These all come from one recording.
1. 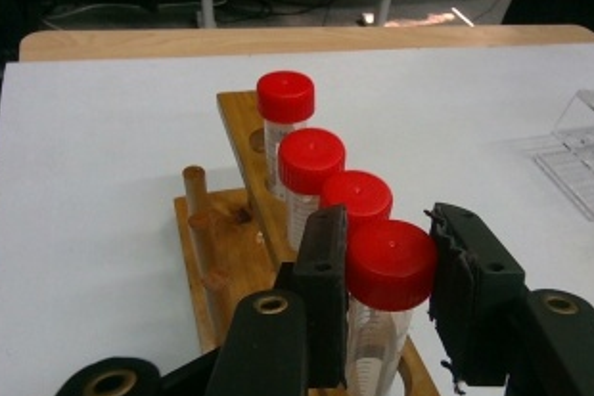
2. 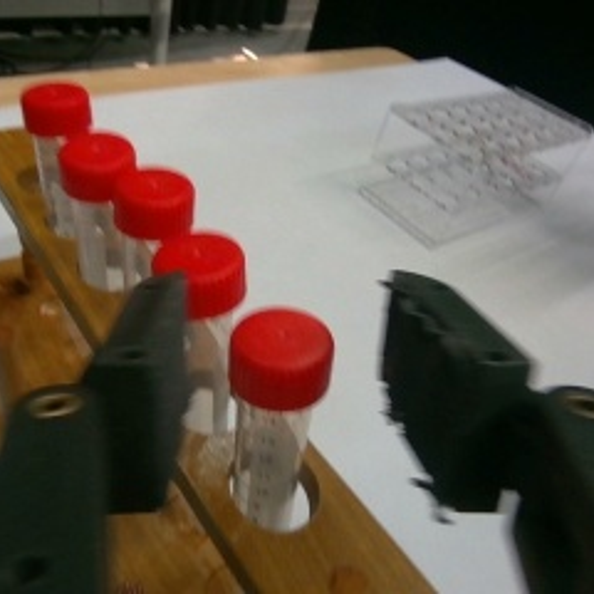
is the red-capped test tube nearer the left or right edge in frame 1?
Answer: right
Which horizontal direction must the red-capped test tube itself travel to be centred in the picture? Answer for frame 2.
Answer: right
